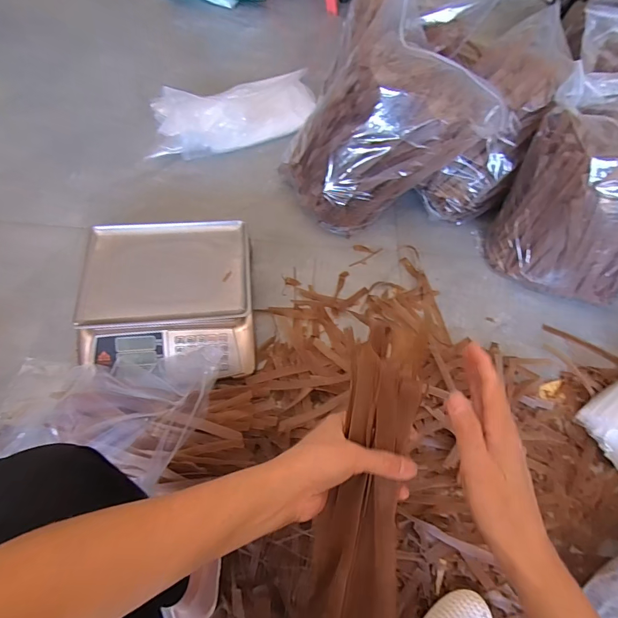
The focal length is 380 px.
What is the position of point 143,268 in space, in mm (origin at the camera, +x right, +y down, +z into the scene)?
(-337, -84, 774)

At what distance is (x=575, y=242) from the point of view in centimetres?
76.4

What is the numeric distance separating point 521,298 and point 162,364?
80.1 cm

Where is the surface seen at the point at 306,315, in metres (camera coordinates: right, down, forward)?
(-0.005, 0.015, 0.834)

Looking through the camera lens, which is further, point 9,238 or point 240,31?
point 240,31

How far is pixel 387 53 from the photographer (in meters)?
0.737

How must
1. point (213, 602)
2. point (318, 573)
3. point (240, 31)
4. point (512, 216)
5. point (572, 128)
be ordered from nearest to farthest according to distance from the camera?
1. point (318, 573)
2. point (213, 602)
3. point (572, 128)
4. point (512, 216)
5. point (240, 31)

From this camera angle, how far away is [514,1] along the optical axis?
5.146 feet

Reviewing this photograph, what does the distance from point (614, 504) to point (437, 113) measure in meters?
0.801

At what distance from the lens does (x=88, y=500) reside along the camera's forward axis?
1.084ft

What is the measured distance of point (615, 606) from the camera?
1.676 feet

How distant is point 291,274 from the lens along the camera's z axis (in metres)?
0.889

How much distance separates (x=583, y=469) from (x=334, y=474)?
0.669 metres

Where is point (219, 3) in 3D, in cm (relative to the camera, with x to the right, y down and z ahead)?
(-31.3, -107.4, 133.2)

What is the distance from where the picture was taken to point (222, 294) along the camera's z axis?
75.8 cm

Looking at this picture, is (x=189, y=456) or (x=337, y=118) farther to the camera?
(x=337, y=118)

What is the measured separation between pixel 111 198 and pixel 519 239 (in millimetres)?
966

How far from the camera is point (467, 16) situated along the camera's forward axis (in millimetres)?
847

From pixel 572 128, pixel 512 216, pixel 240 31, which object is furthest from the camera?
pixel 240 31

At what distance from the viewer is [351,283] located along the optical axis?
888 mm

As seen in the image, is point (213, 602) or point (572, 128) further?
point (572, 128)

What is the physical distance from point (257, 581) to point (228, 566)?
1.98 inches

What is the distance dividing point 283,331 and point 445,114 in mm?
533
